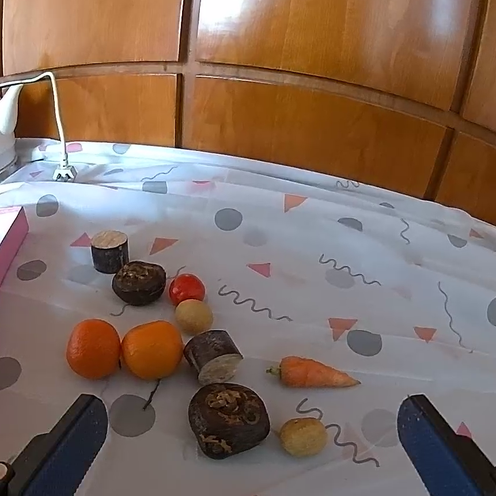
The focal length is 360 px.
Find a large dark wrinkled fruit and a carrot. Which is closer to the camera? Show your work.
Large dark wrinkled fruit: at (228, 418), depth ≈ 18.8 cm
Carrot: at (295, 371), depth ≈ 23.1 cm
Depths: 18.8 < 23.1
Closer to the camera: large dark wrinkled fruit
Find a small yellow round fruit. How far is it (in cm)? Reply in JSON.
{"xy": [302, 436], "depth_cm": 18.8}
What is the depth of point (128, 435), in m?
0.192
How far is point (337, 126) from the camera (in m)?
0.445
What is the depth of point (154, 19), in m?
0.378
